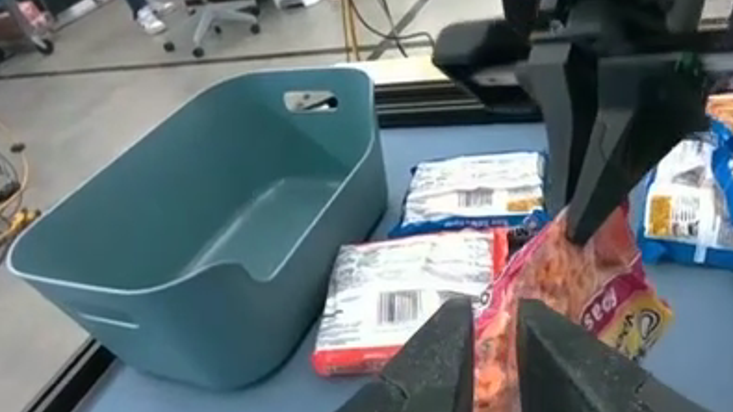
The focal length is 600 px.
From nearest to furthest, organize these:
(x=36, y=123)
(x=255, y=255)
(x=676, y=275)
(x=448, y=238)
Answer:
(x=676, y=275)
(x=448, y=238)
(x=255, y=255)
(x=36, y=123)

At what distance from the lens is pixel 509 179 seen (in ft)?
1.591

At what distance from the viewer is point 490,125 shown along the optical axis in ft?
2.035

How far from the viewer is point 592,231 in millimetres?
247

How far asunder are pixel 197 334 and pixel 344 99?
0.249 metres

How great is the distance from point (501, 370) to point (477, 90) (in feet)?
0.528

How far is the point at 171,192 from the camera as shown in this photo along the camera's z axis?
551mm

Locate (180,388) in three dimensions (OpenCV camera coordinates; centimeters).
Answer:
(-13.2, 13.2, 44.9)

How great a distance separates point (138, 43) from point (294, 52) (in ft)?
4.753

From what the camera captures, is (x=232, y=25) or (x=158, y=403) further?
(x=232, y=25)

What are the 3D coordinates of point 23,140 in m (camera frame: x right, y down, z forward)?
(-1.834, -0.352, 3.473)

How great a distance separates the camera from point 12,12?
466.9 cm

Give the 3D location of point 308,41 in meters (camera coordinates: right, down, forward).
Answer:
(-0.315, -0.933, 3.504)

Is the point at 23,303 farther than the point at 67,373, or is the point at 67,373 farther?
the point at 23,303

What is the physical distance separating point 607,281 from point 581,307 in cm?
1.9

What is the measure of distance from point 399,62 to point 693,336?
539 mm

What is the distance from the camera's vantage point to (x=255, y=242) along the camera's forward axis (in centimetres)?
56.7

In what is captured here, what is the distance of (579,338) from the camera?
3.27 inches

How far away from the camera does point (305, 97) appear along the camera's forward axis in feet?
1.842

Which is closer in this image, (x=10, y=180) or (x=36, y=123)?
(x=10, y=180)

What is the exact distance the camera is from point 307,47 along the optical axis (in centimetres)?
343.5

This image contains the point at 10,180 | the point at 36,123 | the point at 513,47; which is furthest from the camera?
the point at 36,123

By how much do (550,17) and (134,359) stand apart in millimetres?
365
